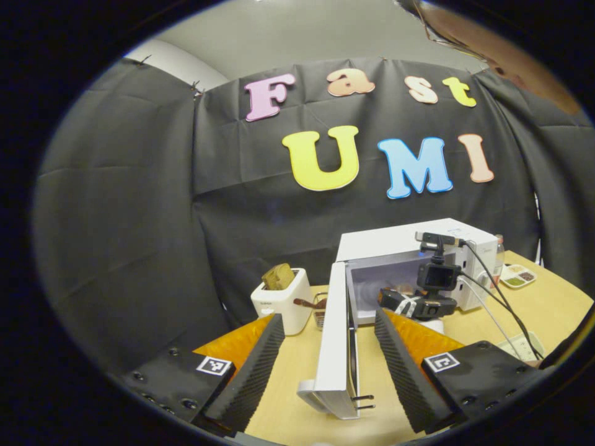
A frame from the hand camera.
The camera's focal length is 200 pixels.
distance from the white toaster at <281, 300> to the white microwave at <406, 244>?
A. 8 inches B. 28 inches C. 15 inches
C. 15 inches
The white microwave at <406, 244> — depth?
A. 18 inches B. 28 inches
A. 18 inches
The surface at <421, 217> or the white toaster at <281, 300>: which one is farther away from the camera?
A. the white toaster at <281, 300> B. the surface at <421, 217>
B. the surface at <421, 217>
